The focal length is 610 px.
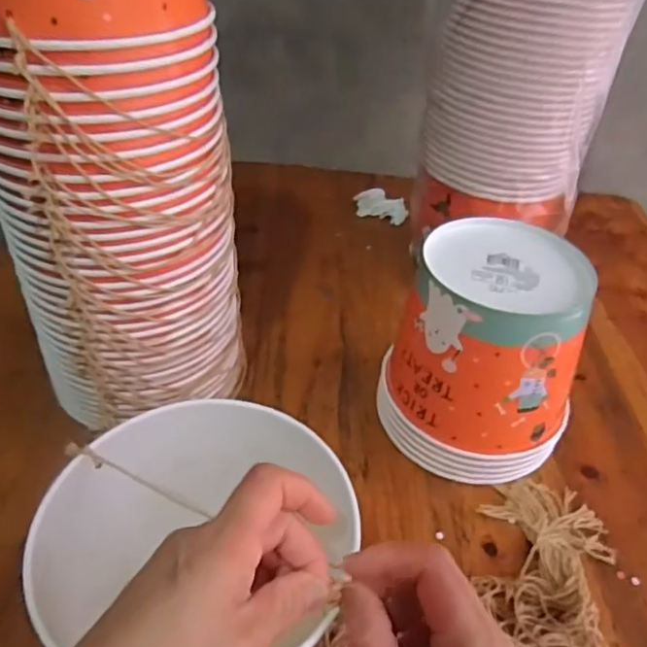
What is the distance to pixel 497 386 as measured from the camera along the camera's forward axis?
1.463 ft

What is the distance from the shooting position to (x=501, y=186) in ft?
1.92

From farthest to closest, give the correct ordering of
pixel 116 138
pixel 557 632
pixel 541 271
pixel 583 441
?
pixel 583 441
pixel 541 271
pixel 557 632
pixel 116 138

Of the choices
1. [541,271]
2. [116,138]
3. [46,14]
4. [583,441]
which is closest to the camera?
[46,14]

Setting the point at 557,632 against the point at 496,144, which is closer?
the point at 557,632

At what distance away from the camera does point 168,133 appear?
37.6cm

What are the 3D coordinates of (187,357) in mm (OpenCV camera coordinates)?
(-110, 27, 492)

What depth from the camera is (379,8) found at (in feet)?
2.48

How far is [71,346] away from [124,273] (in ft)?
0.27

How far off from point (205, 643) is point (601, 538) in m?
0.36

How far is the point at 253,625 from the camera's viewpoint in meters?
0.24

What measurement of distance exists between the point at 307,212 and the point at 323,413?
0.36 m

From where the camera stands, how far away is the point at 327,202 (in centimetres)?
83.7

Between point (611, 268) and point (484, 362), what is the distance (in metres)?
0.43

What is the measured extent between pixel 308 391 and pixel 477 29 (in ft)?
1.20

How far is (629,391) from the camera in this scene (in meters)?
0.60

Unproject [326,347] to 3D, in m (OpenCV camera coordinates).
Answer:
(0.004, 0.024, 0.626)

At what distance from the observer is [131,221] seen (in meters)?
0.39

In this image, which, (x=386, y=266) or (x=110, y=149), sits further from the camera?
(x=386, y=266)

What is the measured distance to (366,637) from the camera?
10.49 inches

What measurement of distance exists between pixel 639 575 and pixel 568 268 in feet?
0.77

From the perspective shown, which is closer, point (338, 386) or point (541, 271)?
point (541, 271)

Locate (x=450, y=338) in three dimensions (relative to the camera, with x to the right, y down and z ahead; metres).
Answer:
(0.093, 0.011, 0.441)
